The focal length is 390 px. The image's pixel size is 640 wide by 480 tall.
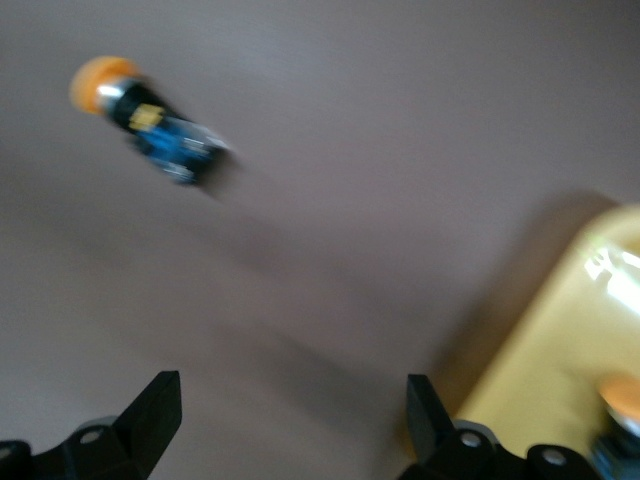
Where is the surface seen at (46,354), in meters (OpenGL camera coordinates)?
(-0.202, -0.083, -0.280)

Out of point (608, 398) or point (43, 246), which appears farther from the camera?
point (43, 246)

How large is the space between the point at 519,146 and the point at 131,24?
24.5cm

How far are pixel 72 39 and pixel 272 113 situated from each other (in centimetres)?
13.1

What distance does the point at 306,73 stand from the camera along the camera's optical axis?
23.0 cm

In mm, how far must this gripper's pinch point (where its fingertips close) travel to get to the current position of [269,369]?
115

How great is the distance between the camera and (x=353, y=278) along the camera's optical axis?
25.4cm

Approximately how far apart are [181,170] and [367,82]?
121mm

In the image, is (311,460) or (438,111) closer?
(438,111)

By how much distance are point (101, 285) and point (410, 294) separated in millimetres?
211

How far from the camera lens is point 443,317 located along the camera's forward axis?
255mm

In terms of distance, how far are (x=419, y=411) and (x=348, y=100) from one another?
17.6cm

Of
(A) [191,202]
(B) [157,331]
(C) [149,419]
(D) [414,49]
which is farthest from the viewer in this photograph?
(B) [157,331]

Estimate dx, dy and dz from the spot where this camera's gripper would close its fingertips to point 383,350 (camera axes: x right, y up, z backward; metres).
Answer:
(0.052, -0.014, -0.099)

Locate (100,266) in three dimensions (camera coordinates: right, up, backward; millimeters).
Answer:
(-152, -17, -263)

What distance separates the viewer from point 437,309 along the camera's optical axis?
0.254 metres

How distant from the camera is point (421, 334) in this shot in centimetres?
25.8

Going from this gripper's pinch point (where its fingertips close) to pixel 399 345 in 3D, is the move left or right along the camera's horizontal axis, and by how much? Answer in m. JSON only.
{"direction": "right", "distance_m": 0.063}

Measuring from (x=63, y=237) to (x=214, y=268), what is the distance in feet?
0.347

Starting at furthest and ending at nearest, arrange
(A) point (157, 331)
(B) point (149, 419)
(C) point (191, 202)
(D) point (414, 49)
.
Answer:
(A) point (157, 331), (C) point (191, 202), (D) point (414, 49), (B) point (149, 419)

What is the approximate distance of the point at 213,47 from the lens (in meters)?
0.230

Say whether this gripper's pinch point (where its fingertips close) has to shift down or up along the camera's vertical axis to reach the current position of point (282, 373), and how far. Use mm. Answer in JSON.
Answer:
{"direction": "down", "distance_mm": 33}

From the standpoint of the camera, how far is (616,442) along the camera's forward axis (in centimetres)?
24.2

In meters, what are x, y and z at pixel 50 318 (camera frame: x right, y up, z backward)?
(-0.194, -0.055, -0.274)

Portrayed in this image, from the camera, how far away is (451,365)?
0.261 m

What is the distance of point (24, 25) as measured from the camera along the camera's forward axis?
0.768ft

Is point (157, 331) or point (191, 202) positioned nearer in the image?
point (191, 202)
